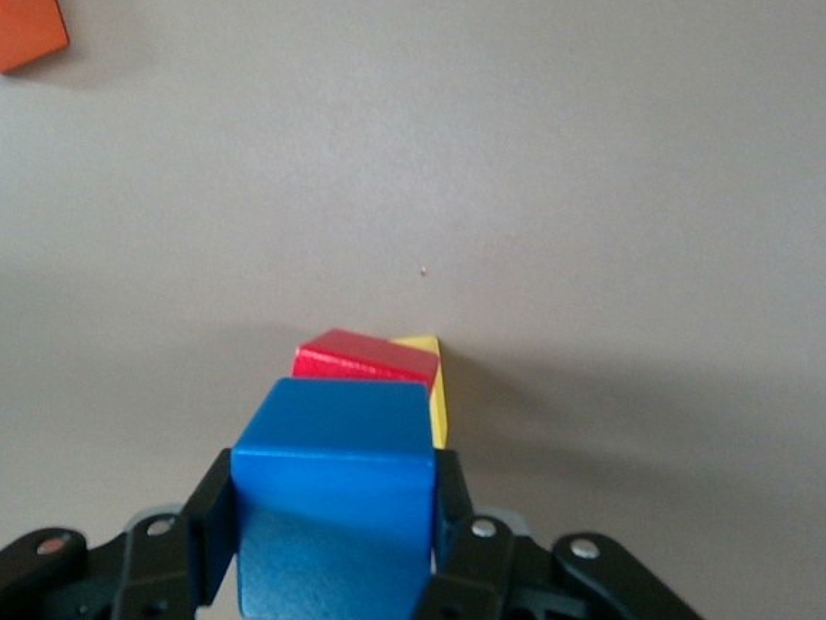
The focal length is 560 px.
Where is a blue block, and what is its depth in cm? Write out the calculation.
Position in the image: (332, 458)
Edge pixels: (238, 499), (431, 499)
Apparent span = 431 - 238 = 193 px
Physical span ≈ 4.6 cm
Depth = focal length * physical span / apparent span = 560 * 4.6 / 193 = 13.3 cm
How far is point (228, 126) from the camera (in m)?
0.30
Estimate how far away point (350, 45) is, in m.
0.29
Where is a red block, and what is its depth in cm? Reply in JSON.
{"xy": [341, 354], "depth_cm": 20.5}
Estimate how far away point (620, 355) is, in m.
0.28
